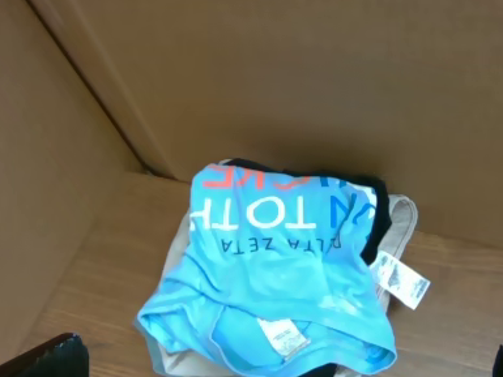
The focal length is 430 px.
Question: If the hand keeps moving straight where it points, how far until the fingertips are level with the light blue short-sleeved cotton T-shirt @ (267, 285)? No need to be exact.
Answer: About 0.25 m, forward only.

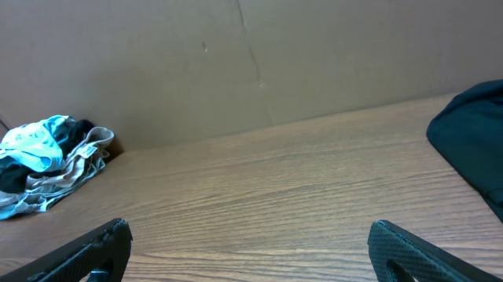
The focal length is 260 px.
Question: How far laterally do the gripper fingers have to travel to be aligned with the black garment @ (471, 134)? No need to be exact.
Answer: 0.33 m right, more or less.

